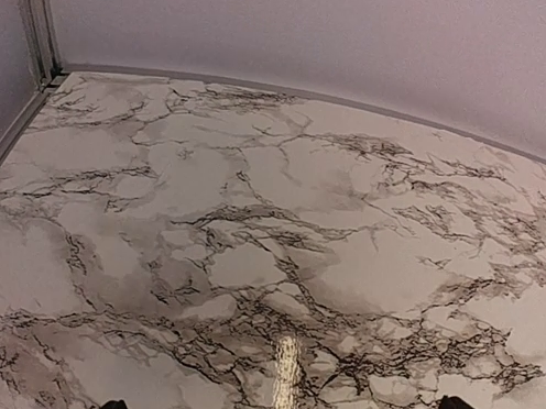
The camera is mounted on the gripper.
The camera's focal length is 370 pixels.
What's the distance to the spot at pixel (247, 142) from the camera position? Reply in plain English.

The camera sees the spot at pixel (247, 142) at a depth of 37.5 cm.

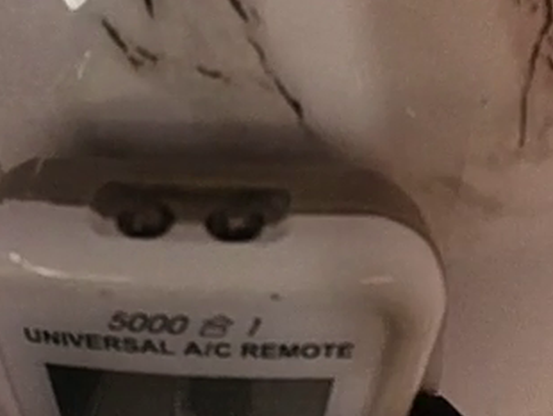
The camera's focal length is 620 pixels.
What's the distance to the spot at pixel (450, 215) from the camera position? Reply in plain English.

The camera sees the spot at pixel (450, 215) at a depth of 7.7 cm.

